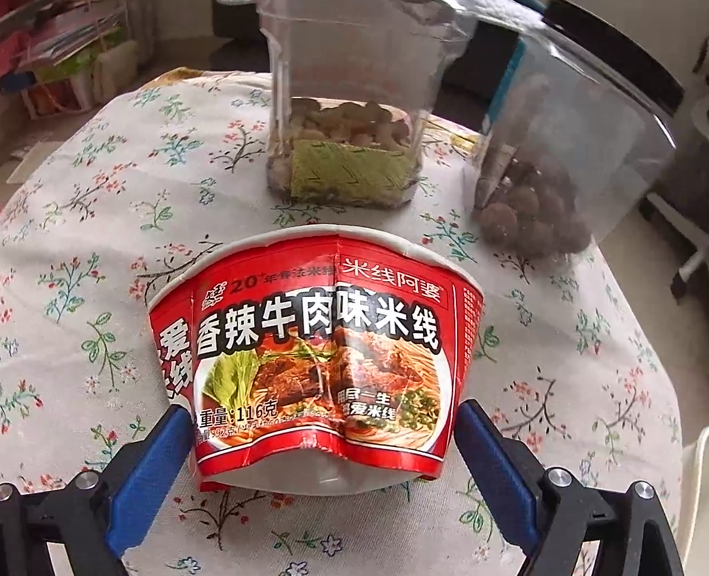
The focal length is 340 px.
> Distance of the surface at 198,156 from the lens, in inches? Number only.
8.3
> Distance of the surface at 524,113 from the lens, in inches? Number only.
5.9
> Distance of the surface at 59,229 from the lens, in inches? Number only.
6.6
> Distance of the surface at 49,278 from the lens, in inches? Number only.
5.8
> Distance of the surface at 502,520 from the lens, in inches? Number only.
2.7
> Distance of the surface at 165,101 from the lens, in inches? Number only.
9.4
